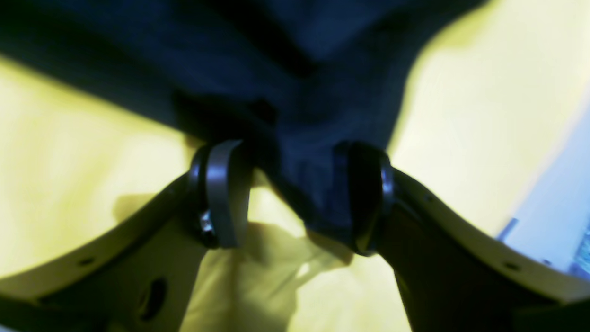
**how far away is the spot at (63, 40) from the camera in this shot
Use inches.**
3.9 inches

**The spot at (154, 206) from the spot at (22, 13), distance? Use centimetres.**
8.8 centimetres

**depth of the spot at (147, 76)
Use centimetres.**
11.4 centimetres

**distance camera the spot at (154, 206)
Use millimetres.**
76 millimetres

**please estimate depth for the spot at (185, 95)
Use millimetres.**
121 millimetres

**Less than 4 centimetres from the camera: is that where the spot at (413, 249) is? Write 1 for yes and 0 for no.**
0

